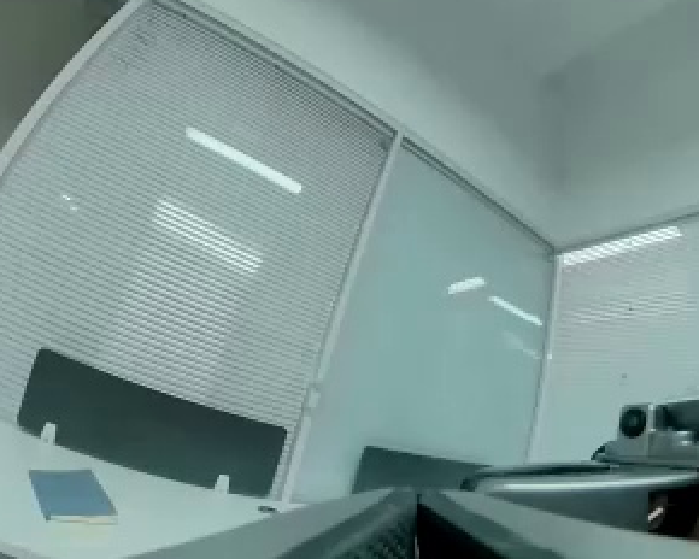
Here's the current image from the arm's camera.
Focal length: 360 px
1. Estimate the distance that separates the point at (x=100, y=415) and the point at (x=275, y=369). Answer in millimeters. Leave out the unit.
555
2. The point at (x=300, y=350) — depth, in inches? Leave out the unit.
49.8
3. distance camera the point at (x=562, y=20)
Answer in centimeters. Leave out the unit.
198.5
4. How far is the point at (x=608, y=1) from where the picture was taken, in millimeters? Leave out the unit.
1774
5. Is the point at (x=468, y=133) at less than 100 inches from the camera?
Yes
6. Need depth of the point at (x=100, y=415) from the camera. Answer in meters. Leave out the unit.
0.919
